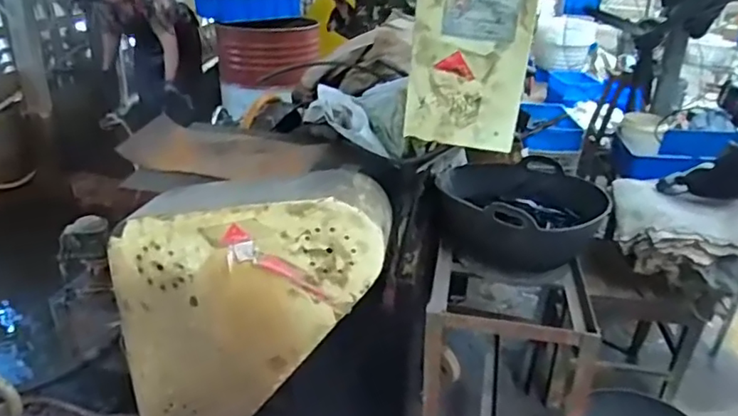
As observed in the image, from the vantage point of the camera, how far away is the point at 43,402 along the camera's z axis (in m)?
1.770

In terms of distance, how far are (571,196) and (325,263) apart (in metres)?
0.788

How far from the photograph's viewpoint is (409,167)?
1.214 meters

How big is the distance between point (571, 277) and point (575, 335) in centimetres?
26.1

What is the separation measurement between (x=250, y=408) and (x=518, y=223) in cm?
76.7

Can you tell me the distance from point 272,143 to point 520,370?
1.205m

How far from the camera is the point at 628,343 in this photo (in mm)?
2207

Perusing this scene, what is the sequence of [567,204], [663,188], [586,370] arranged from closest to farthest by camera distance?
[586,370] → [567,204] → [663,188]

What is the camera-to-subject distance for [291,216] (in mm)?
1117

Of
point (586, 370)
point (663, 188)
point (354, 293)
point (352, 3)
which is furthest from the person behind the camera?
point (352, 3)

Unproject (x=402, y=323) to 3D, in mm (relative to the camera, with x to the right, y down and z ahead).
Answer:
(78, 269, 1322)

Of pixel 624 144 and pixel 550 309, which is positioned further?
pixel 624 144

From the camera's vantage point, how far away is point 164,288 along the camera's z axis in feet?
4.126

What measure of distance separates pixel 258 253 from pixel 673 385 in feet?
4.925

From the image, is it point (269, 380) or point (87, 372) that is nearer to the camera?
point (269, 380)

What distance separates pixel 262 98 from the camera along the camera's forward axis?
6.779 feet

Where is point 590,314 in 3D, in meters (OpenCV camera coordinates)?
(0.531, 0.255, 1.346)

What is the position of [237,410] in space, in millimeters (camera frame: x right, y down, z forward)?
(-312, 479, 1364)

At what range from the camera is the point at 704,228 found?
155.3cm

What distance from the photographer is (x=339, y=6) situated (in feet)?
8.316

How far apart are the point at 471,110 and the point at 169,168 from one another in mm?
736

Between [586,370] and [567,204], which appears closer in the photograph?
[586,370]

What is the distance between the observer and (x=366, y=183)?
1.162m
